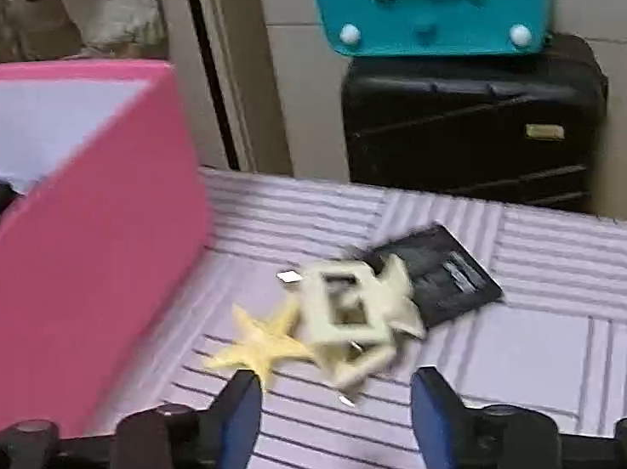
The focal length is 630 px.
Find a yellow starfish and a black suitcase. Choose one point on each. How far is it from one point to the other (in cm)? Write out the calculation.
Yellow starfish: at (263, 342), depth ≈ 29.7 cm
Black suitcase: at (480, 127), depth ≈ 81.2 cm
Difference in the image plane ≈ 30.2 cm
Depth difference = 81.2 - 29.7 = 51.5 cm
Distance = sqrt(difference in the image plane^2 + depth difference^2) = sqrt(30.2^2 + 51.5^2) = 59.7 cm
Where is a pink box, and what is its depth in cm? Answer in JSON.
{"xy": [36, 323], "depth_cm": 23.9}
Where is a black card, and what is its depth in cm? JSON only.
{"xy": [452, 285], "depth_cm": 31.7}
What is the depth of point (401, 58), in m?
0.848
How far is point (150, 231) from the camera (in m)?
0.311
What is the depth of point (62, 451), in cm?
8.7
